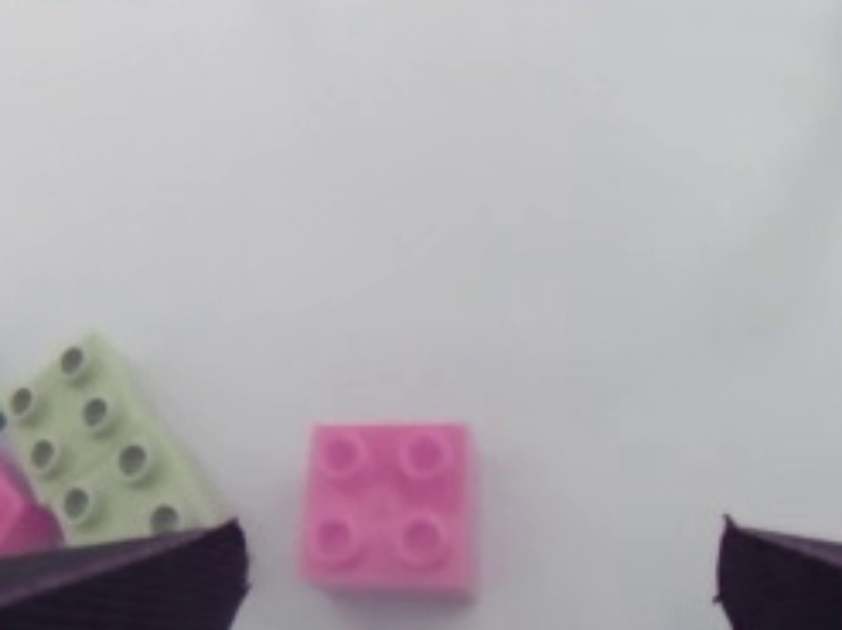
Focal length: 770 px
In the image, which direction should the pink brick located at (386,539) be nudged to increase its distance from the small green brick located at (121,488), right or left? right
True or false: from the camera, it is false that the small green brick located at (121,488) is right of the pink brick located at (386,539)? true
